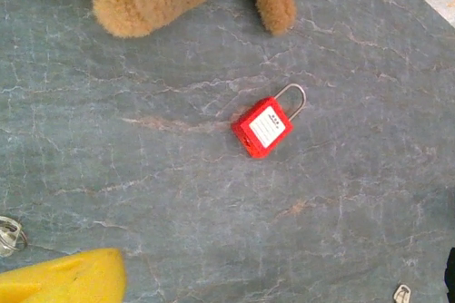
**Suppose the robot is aiming for the red padlock seen at (x=263, y=125) but is positioned above the thin metal key seen at (x=403, y=291) by mistake. To fix this, should it move left or right?**
left

**Which side of the photo, top or bottom, should a crop start from so that the red padlock seen at (x=263, y=125) disappears before the thin metal key seen at (x=403, y=291)?**
top

**Calling sorted(objects, key=lambda o: o.y) on pixel coordinates with y pointing down, which is first, the thin metal key seen at (x=403, y=291) or the red padlock seen at (x=263, y=125)?**
the red padlock

**If the image were rotated 90 degrees clockwise, would the thin metal key seen at (x=403, y=291) be below or above the red padlock seen at (x=263, y=125)?**
below

